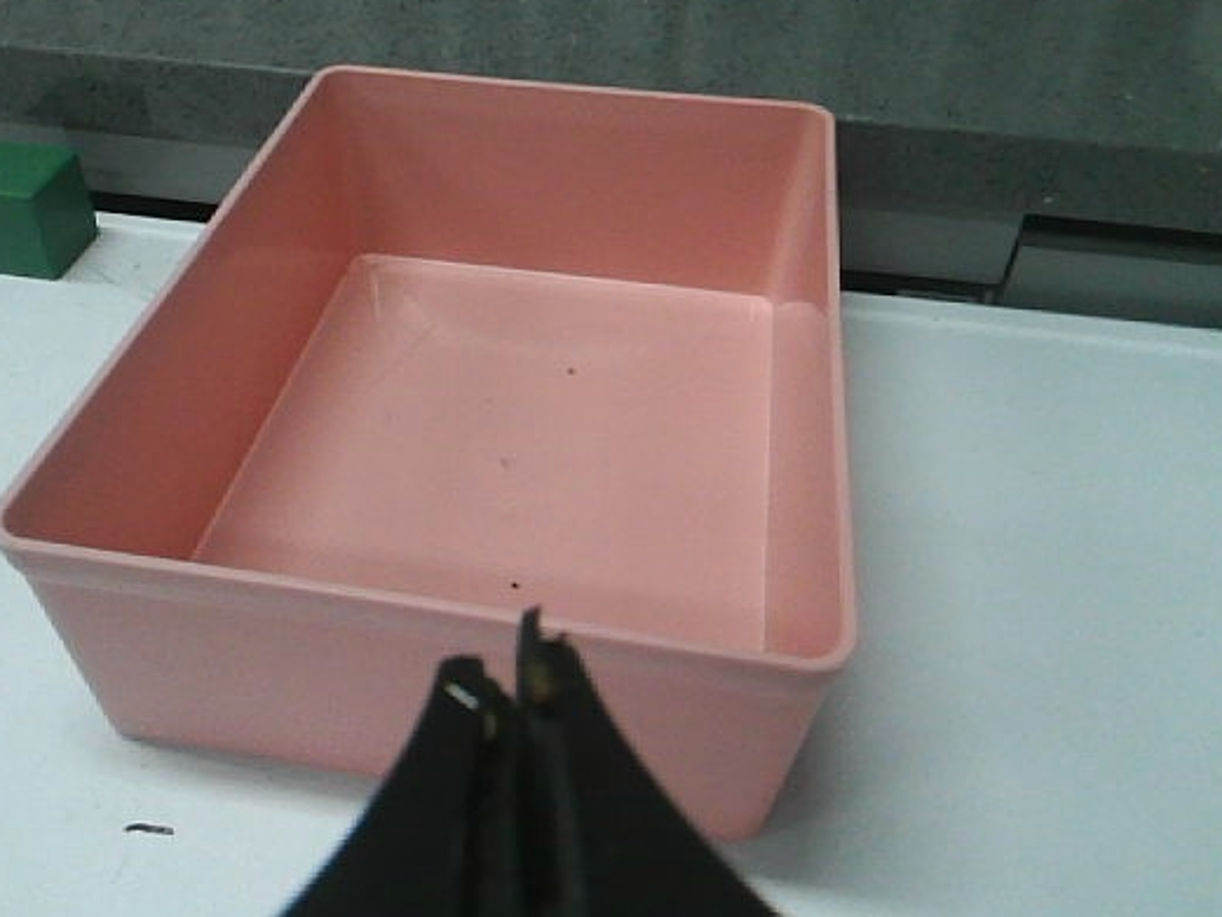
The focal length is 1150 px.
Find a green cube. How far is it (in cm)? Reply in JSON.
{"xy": [19, 200], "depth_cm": 56.6}
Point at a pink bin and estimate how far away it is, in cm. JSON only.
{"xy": [489, 357], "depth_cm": 53.9}
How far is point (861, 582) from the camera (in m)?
0.442
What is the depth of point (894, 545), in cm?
45.6
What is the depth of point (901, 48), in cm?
57.9
